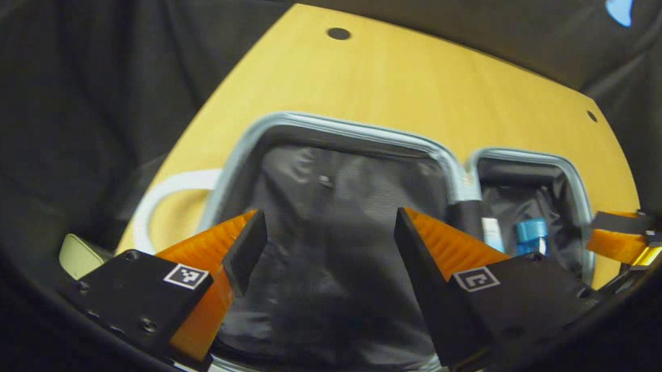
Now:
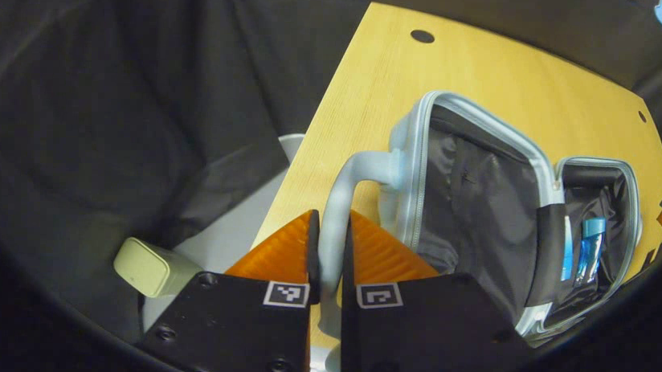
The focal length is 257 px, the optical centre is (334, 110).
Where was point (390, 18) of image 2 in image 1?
[308, 20]
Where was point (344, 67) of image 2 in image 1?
[248, 62]
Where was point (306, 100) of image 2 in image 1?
hidden
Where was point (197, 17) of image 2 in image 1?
[130, 16]
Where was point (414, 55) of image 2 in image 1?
[323, 51]
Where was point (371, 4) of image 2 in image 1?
[294, 5]
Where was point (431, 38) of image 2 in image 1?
[347, 36]
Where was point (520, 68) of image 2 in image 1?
[444, 65]
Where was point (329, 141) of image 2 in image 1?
[216, 129]
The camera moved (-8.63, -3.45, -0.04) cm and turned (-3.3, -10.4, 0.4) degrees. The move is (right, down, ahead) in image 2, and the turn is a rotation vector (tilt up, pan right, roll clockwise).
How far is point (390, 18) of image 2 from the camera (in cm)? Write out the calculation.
Same point in image 1: (308, 20)
Lens distortion: too large to triangulate
Depth ≈ 54.5 cm
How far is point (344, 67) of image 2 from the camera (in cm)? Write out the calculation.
Same point in image 1: (248, 62)
Lens distortion: too large to triangulate
Depth ≈ 42.3 cm
